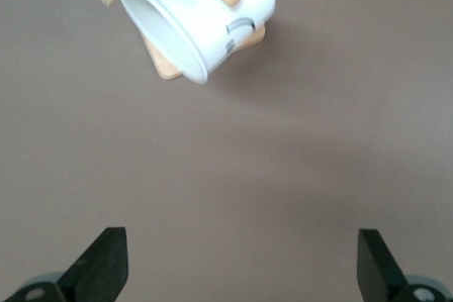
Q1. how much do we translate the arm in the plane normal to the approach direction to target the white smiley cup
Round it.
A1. left: 3 centimetres and up: 12 centimetres

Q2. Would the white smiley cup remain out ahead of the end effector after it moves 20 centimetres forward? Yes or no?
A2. no

